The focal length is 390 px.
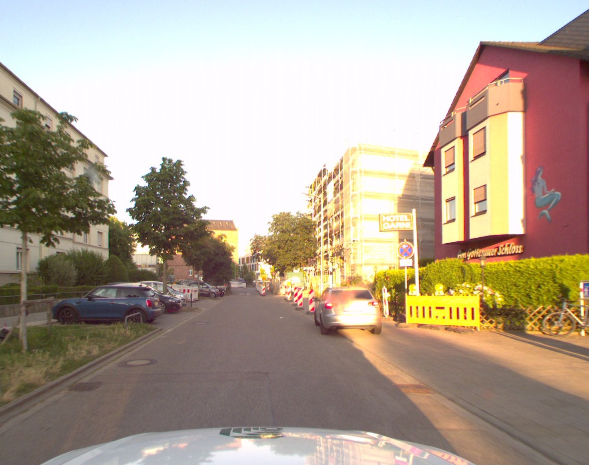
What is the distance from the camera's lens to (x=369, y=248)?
1384 inches

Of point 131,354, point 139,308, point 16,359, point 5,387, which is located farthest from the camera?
point 139,308

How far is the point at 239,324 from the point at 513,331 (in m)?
8.76

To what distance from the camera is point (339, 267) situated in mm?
44678

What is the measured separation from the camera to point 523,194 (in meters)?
19.5

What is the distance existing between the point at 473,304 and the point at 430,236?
1114 inches

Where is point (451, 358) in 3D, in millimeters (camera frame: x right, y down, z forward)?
(3147, 2565, 8143)

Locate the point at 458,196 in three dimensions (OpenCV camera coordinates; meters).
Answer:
(8.64, -1.78, 22.65)

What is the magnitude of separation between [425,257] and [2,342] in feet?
120

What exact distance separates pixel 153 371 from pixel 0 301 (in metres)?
11.8

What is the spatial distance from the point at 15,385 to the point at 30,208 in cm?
443

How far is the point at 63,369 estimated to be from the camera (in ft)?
20.1

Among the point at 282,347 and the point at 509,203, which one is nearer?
the point at 282,347

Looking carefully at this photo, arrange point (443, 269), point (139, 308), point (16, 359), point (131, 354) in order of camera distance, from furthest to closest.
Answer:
point (443, 269) → point (139, 308) → point (131, 354) → point (16, 359)

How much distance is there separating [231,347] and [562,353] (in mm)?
7153

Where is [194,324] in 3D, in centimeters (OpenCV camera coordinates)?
(-394, 353, 1446)

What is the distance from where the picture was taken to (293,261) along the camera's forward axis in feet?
156

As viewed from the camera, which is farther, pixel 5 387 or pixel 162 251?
pixel 162 251

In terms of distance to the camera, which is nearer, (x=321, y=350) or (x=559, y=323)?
(x=321, y=350)

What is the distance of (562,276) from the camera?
12.7 metres

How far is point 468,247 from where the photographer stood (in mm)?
23802

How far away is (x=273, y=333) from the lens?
11611mm

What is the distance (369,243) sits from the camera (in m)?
36.5
